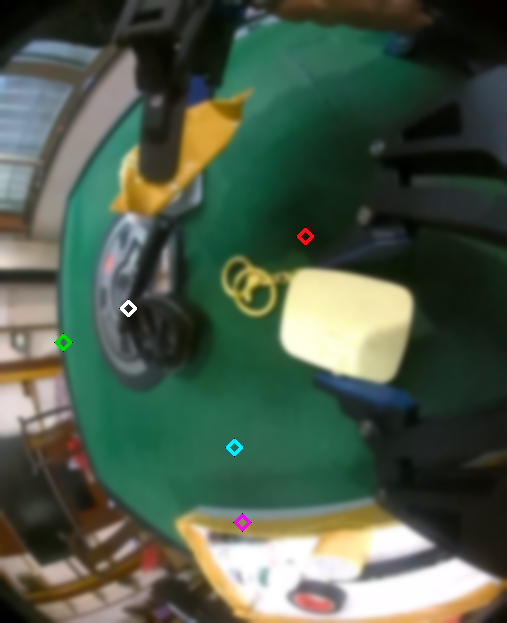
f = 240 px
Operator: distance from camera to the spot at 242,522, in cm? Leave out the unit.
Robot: 14.2
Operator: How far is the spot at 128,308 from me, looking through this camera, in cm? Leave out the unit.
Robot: 17.4
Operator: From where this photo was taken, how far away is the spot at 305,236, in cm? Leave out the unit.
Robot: 14.1
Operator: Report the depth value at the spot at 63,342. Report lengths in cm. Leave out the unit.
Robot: 45.2
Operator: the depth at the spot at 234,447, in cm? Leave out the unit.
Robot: 18.1
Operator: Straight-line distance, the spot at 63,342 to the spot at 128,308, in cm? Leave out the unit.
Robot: 47.2
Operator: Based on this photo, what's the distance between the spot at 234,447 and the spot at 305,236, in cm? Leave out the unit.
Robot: 17.0
